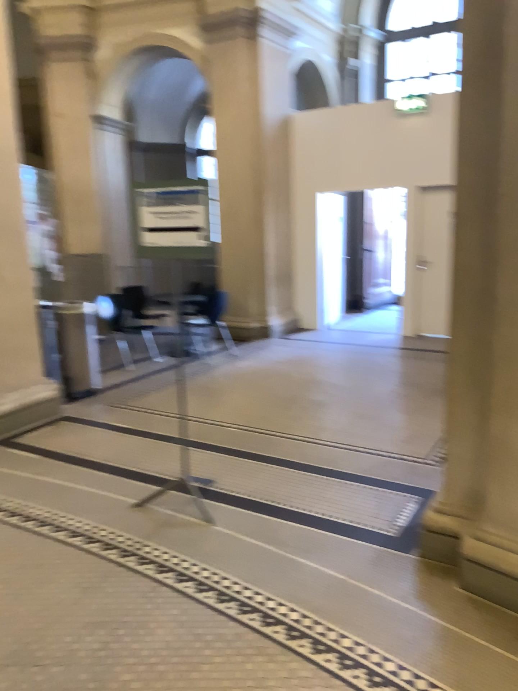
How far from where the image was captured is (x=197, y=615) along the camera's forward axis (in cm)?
236

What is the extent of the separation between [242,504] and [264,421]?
1.42 meters

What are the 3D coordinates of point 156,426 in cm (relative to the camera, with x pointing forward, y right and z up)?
(462, -81, -71)

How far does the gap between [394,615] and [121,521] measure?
1537mm

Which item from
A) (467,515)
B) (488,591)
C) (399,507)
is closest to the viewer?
(488,591)

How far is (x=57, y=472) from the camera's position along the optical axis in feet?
12.5

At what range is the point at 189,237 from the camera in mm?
3062

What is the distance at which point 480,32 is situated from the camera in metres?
2.23

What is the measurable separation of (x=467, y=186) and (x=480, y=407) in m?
0.96

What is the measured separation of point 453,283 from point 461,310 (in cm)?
12

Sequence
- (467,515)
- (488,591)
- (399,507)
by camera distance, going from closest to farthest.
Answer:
(488,591)
(467,515)
(399,507)

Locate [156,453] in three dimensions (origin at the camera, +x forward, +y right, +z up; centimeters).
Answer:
(408, -72, -82)

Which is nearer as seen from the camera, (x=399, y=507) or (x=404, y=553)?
(x=404, y=553)

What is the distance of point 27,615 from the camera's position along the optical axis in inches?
94.5

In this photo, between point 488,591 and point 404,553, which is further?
point 404,553

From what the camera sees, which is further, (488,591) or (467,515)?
(467,515)

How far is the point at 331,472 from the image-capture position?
12.1 feet

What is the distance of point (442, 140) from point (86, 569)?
251 cm

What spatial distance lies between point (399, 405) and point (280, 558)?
2421 mm

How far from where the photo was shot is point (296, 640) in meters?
2.20

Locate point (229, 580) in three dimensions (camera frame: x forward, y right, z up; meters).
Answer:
(2.59, -0.13, -1.09)

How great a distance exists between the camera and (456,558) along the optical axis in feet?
8.32

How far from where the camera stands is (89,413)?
16.2ft
